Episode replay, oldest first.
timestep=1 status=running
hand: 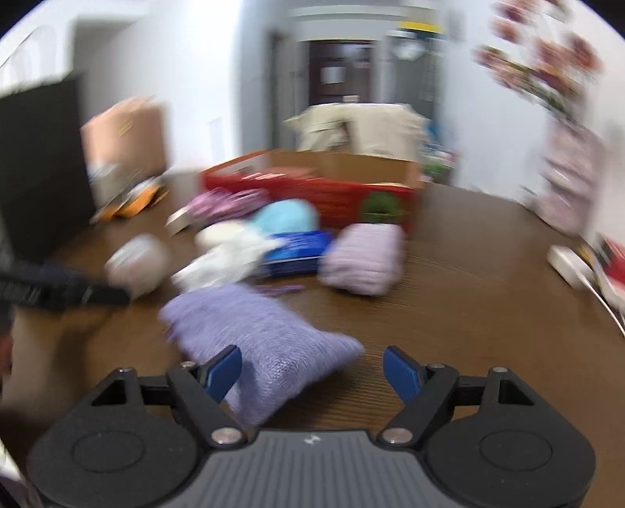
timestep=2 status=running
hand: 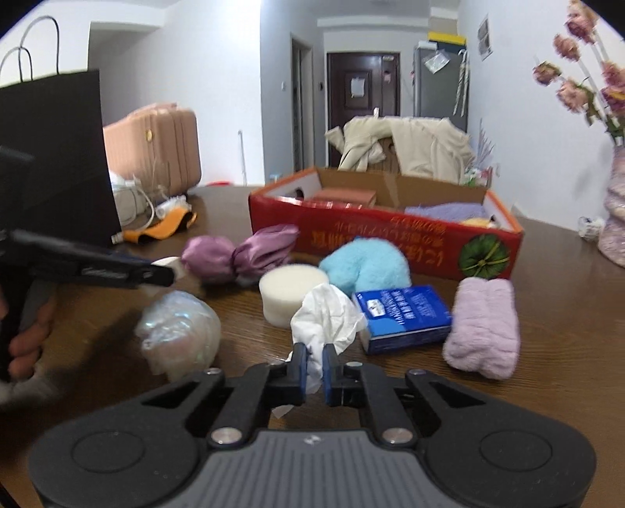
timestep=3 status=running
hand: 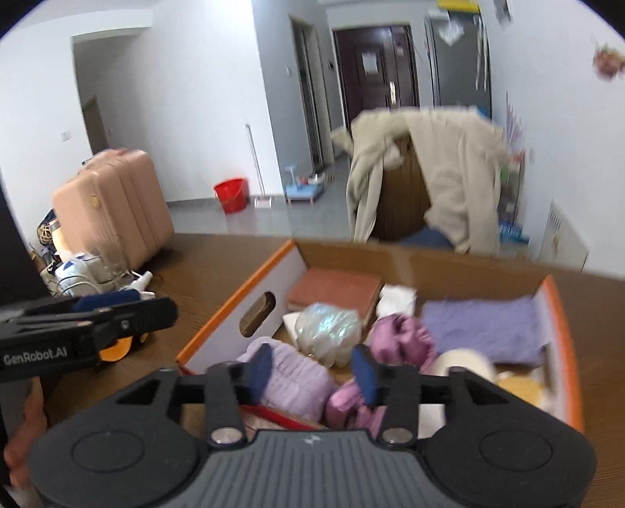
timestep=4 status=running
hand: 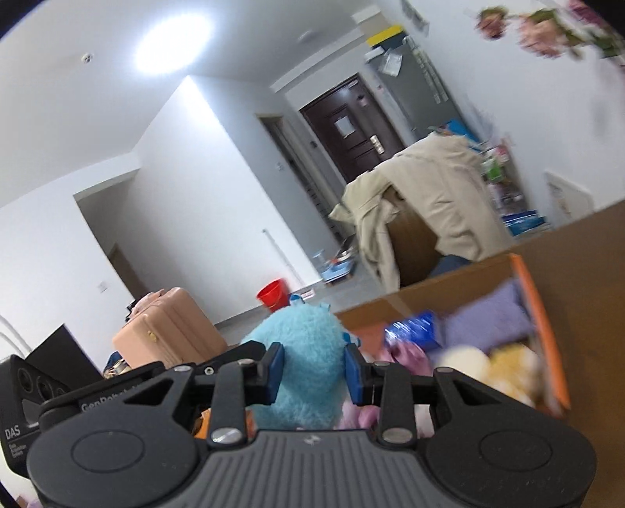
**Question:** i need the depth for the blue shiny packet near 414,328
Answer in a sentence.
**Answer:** From the lens, the blue shiny packet near 414,328 is about 35.4 cm away.

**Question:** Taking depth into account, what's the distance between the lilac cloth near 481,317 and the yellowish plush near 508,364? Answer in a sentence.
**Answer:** As the crow flies, the lilac cloth near 481,317 to the yellowish plush near 508,364 is 10.3 cm.

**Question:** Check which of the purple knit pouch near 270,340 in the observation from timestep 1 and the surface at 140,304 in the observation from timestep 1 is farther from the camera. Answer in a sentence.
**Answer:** Depth comparison of the purple knit pouch near 270,340 in the observation from timestep 1 and the surface at 140,304 in the observation from timestep 1: the farther is the surface at 140,304 in the observation from timestep 1.

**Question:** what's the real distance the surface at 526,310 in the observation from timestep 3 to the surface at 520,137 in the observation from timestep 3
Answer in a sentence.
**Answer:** Measured point to point, the surface at 526,310 in the observation from timestep 3 and the surface at 520,137 in the observation from timestep 3 are 171.8 cm apart.

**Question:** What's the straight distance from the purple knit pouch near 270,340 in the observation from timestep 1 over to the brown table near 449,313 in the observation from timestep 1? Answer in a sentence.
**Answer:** In the real scene, the purple knit pouch near 270,340 in the observation from timestep 1 and the brown table near 449,313 in the observation from timestep 1 are separated by 17.8 cm, point to point.

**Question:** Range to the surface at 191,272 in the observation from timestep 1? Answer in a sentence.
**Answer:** Relative to the camera, the surface at 191,272 in the observation from timestep 1 sits at a depth of 26.4 cm.

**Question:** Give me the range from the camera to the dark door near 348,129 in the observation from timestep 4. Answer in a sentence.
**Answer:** The dark door near 348,129 in the observation from timestep 4 sits 410.5 cm from the camera.

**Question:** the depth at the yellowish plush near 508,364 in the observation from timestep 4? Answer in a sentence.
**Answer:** The estimated depth of the yellowish plush near 508,364 in the observation from timestep 4 from the camera is 20.4 cm.

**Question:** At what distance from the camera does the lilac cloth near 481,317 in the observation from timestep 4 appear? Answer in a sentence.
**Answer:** From the lens, the lilac cloth near 481,317 in the observation from timestep 4 is about 29.9 cm away.

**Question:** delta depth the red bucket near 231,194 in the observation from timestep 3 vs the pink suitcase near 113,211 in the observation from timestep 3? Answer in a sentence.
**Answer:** Along the optical axis, the red bucket near 231,194 in the observation from timestep 3 is offset behind the pink suitcase near 113,211 in the observation from timestep 3 by 228.7 cm.

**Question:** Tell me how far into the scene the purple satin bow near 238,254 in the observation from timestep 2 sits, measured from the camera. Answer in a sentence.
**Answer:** Seen from the camera, the purple satin bow near 238,254 in the observation from timestep 2 lies at a depth of 27.5 cm.

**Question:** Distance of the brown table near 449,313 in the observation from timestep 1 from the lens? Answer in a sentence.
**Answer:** Looking through the camera, the brown table near 449,313 in the observation from timestep 1 is about 24.8 cm away.

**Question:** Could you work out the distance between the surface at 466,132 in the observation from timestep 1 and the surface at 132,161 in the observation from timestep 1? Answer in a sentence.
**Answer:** The 3D distance between the surface at 466,132 in the observation from timestep 1 and the surface at 132,161 in the observation from timestep 1 comes to 177.9 cm.

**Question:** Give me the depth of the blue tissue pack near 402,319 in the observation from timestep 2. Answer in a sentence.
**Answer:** Looking through the camera, the blue tissue pack near 402,319 in the observation from timestep 2 is about 21.0 cm away.

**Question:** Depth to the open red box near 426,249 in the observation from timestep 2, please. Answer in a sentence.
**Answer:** The open red box near 426,249 in the observation from timestep 2 lies at roughly 29.4 cm from the camera.

